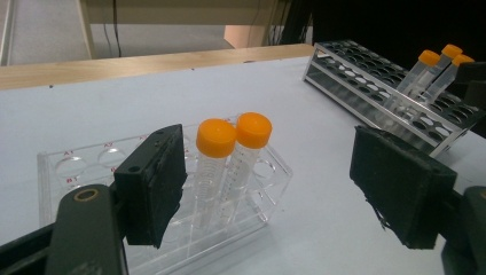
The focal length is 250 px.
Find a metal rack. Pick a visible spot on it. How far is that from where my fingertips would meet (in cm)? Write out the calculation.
Where the fingertips would meet: at (264, 142), depth ≈ 11.2 cm
Metal rack: at (343, 70), depth ≈ 42.2 cm
Ahead = object depth − fingertip depth = 42.2 − 11.2 = 31.0 cm
Right of the fingertips ≈ 16.1 cm
Down from the fingertips ≈ -11.6 cm
Total distance = √(ahead² + right² + down²) = √(31.0² + 16.1² + (-11.6)²) = 36.8 cm
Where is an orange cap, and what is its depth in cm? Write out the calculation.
Location: (217, 132)
Edge pixels: (212, 157), (220, 119)
Apparent size = √((220 − 212)² + (157 − 119)²) = 39 px
True size ≈ 2.2 cm
Distance from the camera = focal length × true size / apparent size = 250 × 2.2 / 39 = 14.1 cm
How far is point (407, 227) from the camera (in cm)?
7.1
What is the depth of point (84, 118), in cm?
28.8
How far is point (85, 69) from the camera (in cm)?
39.8
